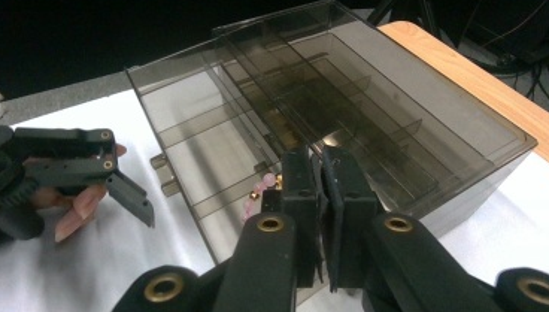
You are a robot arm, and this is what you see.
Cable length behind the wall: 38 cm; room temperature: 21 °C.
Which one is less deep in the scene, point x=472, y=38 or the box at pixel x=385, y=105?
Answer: box at pixel x=385, y=105
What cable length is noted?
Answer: 38 cm
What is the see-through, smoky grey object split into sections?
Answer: It is a plastic storage box with compartments.
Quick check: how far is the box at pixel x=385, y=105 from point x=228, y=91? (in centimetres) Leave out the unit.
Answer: 15.2
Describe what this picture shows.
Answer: A black gripper is held over a smoky clear plastic organizer with a string of pink beads in it, while a hand and another black gripper are at the left.
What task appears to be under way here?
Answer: Someone seems to be using grippers to handle a beaded item at a compartment box.
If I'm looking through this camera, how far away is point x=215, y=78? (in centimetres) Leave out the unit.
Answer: 31.7
